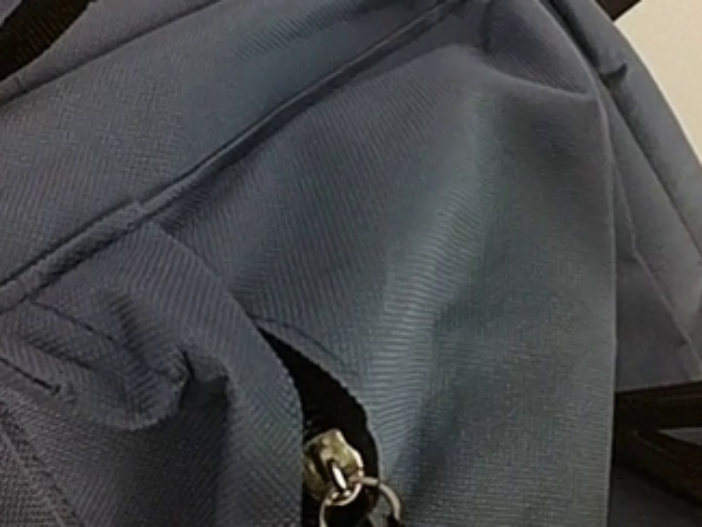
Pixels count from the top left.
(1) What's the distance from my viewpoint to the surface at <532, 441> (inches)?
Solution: 5.5
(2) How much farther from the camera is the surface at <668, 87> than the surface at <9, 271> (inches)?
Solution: 10.0
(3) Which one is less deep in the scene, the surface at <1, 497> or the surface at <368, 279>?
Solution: surface at <1, 497>
